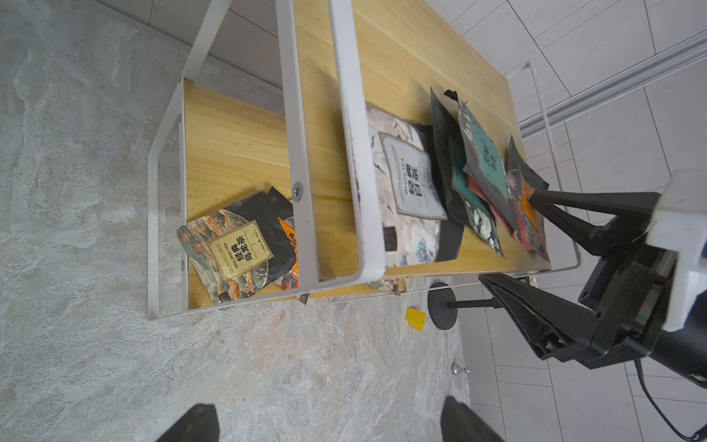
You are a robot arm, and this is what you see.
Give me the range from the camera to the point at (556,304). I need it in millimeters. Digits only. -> 209
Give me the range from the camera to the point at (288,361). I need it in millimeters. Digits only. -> 431
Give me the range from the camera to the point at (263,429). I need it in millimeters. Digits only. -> 379
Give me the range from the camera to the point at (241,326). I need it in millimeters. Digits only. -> 396
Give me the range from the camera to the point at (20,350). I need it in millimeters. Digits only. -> 248
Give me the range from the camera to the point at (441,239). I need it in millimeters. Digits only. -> 153
